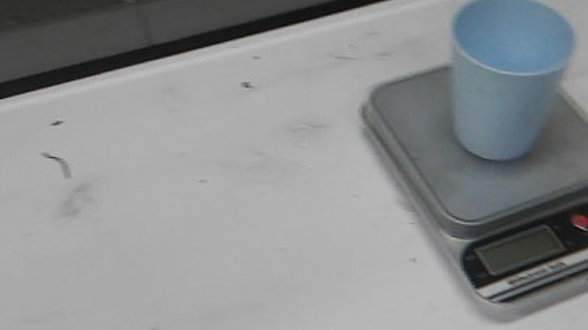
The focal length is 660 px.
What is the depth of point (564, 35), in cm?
40.0
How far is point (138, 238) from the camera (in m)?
0.445
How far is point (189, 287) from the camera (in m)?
0.422
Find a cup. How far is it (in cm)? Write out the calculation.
Location: (514, 44)
Edge pixels: (451, 76), (558, 80)
Size in the image = sqrt((558 - 451)^2 + (80 - 76)^2) = 107 px
Real size: about 6.5 cm
Distance from the camera = focal length * real size / size in the image = 660 * 6.5 / 107 = 40.1 cm
